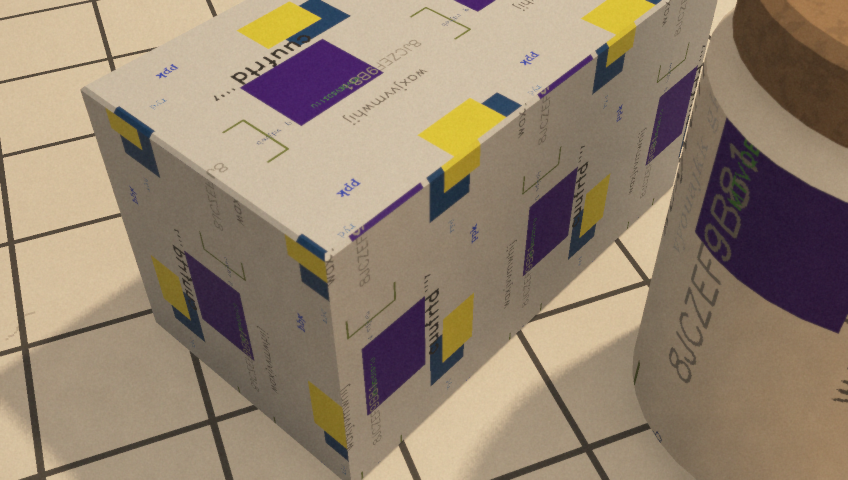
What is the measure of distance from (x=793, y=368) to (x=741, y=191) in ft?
0.112

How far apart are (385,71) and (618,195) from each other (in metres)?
0.080

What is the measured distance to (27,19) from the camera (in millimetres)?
334

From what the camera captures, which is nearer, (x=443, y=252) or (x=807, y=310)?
(x=807, y=310)

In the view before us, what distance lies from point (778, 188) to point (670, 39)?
0.267ft

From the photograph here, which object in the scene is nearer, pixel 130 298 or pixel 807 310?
pixel 807 310

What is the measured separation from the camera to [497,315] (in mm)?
221

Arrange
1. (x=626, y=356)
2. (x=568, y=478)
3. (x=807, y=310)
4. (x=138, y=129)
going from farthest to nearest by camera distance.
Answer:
(x=626, y=356) → (x=568, y=478) → (x=138, y=129) → (x=807, y=310)

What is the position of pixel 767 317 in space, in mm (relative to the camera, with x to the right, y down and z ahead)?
(58, 13, 162)

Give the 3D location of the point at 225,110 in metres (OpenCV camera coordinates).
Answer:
(-0.037, -0.024, 0.181)

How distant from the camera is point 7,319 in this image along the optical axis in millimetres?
241

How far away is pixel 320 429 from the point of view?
200mm

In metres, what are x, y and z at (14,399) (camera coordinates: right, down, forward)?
(-0.095, 0.037, 0.224)

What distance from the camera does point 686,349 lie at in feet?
0.607

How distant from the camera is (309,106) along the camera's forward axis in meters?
0.182

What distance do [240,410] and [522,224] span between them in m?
0.078

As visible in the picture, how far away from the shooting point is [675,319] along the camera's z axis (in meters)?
0.186

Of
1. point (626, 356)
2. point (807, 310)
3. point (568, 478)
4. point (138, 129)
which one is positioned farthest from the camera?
point (626, 356)

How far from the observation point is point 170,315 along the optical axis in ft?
0.747

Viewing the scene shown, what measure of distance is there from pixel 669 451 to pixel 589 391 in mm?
25

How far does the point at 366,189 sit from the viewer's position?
0.166m

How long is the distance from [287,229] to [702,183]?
71mm
